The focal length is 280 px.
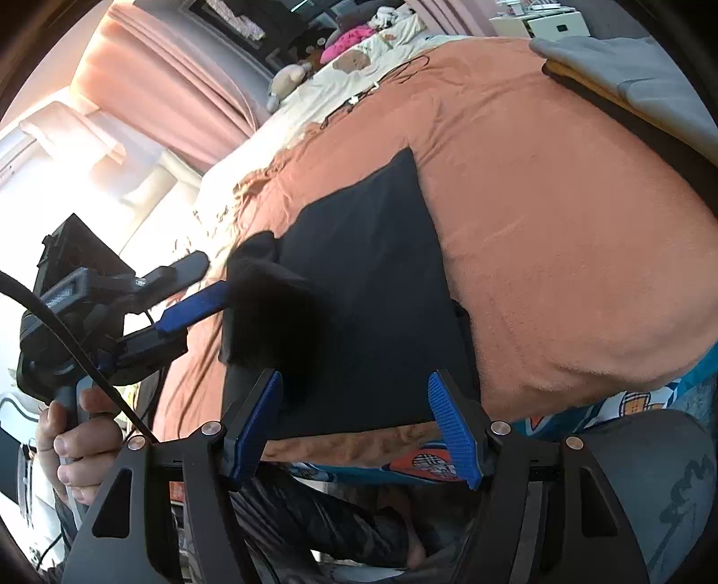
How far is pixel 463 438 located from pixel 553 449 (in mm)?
30

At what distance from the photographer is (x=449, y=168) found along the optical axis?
0.242 m

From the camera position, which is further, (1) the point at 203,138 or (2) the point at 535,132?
(1) the point at 203,138

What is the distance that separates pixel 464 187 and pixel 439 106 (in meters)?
0.199

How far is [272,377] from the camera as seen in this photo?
10.8cm

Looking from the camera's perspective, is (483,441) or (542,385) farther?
(542,385)

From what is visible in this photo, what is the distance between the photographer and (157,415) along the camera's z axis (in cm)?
43.7

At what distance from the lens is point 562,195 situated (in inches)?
6.00

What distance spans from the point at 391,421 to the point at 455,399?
0.277 ft

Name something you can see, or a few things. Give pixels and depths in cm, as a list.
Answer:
- orange-brown plush bedspread (561, 225): 14.5 cm

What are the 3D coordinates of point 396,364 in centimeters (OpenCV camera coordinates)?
(2.8, 4.2, 19.0)

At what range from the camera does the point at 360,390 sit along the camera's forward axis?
19.2 centimetres

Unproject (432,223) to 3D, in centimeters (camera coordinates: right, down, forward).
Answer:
(6.1, -6.3, 21.1)

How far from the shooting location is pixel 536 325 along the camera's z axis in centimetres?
13.4

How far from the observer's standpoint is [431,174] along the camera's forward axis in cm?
25.3

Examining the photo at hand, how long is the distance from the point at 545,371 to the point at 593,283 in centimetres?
5.8

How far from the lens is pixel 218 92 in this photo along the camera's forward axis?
113.4cm

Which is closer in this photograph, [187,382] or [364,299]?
[364,299]
